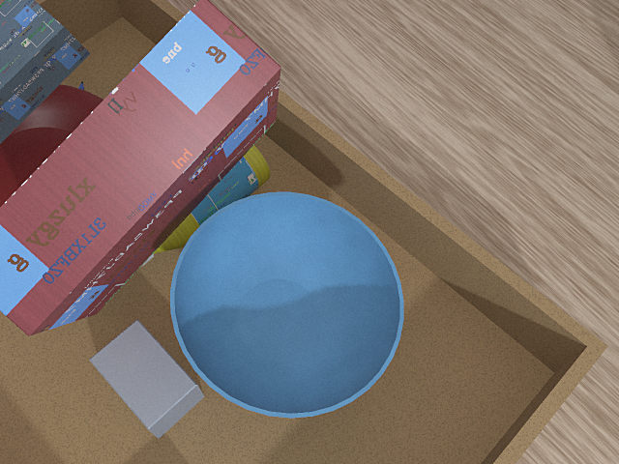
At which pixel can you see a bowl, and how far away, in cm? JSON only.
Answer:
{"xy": [286, 304], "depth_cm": 52.9}

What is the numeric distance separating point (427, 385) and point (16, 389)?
33.8 centimetres

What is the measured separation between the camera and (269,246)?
534mm

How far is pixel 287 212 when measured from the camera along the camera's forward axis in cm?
52.0

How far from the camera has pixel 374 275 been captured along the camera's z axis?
51.4cm

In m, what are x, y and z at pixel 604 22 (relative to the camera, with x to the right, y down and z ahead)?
(0.331, -0.235, 0.733)

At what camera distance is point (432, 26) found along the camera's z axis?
730mm

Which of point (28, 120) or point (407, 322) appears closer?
point (407, 322)

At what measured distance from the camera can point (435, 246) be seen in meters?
0.550

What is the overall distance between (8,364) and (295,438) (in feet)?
0.815

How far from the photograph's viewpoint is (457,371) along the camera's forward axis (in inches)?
21.49

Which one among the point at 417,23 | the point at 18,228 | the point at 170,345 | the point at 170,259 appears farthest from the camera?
the point at 417,23

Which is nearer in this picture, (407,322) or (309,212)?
(309,212)

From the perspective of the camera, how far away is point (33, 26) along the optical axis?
543 mm

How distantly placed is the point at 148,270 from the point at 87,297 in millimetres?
139

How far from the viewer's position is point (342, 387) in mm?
480

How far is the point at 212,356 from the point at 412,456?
17.8 centimetres

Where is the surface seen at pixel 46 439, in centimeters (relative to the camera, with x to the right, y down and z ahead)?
(-20.9, 16.5, 52.0)

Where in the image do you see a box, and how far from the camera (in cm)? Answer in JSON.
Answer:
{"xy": [133, 170], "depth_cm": 39.6}
